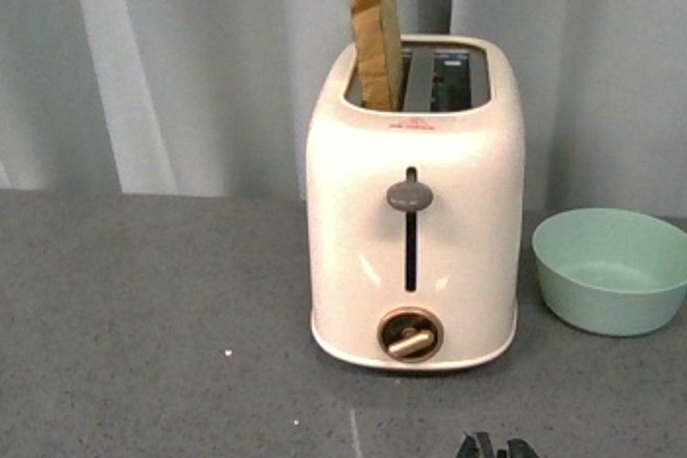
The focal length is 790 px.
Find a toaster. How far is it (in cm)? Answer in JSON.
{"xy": [413, 189], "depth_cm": 40.8}
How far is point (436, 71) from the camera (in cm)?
54.0
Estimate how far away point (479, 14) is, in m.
0.609
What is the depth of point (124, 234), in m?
0.675
